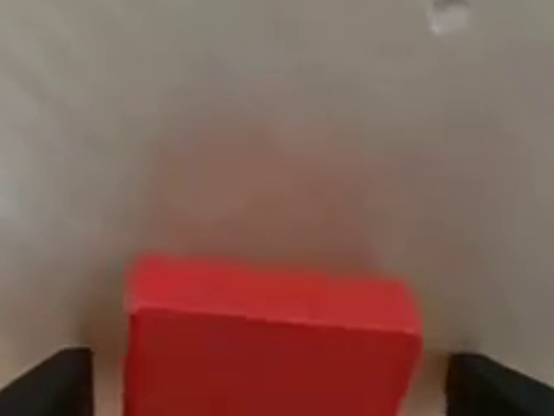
Tell me how far into the scene pixel (193, 215) sits, measured from the camera. (in cm)
Answer:
9.6cm.
Taking depth into account, what's the distance between pixel (284, 77) and pixel (547, 353)? (in cm)
Answer:
5.4cm.
depth from camera for pixel (1, 129)
(in cm)
Answer:
8.9cm.
distance camera pixel (547, 353)
(in cm)
Answer:
11.0cm.
